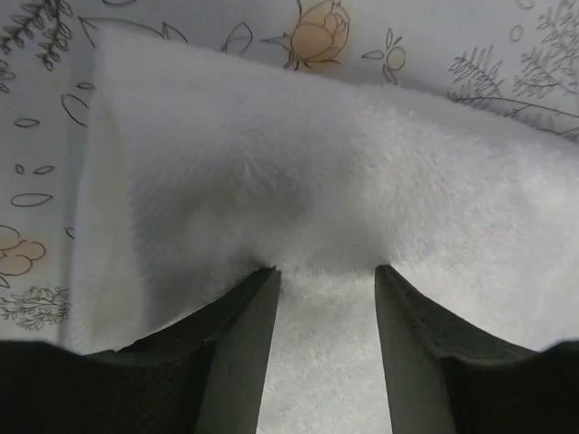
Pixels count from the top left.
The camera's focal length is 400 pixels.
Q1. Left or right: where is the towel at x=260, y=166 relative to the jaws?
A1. left

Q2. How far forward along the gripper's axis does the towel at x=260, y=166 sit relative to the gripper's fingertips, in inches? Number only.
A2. 0.6

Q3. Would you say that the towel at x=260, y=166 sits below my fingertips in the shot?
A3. no

